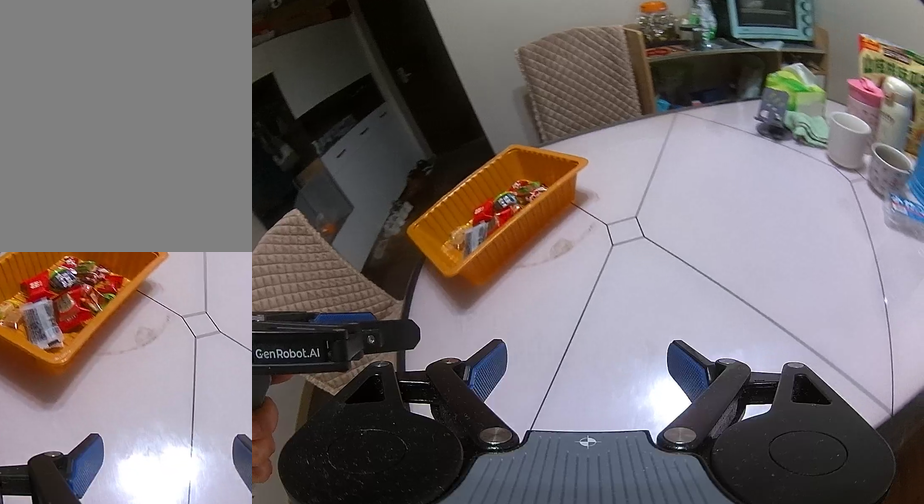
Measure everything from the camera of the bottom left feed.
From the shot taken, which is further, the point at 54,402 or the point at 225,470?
the point at 54,402

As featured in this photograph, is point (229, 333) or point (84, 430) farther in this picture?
point (229, 333)

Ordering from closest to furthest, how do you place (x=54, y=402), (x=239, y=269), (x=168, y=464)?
(x=168, y=464), (x=54, y=402), (x=239, y=269)

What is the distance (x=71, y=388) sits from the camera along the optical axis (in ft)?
1.242

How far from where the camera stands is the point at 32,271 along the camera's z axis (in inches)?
18.64

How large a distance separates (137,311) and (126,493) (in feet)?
0.896

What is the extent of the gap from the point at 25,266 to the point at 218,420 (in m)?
0.376

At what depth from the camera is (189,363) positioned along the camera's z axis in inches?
16.31

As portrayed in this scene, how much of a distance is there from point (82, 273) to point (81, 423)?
263mm

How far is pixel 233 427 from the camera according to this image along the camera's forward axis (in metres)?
0.361

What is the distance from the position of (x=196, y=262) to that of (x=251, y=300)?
0.135 m

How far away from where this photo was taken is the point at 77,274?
489mm

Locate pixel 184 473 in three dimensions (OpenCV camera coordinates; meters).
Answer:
(0.062, 0.107, 0.325)

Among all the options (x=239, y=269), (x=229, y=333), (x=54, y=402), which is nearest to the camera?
(x=54, y=402)

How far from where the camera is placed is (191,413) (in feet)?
1.209

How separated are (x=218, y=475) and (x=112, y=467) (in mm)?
119

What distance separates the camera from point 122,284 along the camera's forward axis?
19.32 inches

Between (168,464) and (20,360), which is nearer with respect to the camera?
(168,464)

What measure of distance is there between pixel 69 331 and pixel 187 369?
6.77 inches

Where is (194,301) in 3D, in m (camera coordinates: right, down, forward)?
(0.113, -0.127, 0.490)

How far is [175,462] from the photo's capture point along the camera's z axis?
333mm

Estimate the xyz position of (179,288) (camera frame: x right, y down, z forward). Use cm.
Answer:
(9.1, -15.4, 50.5)

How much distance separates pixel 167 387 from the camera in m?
0.390
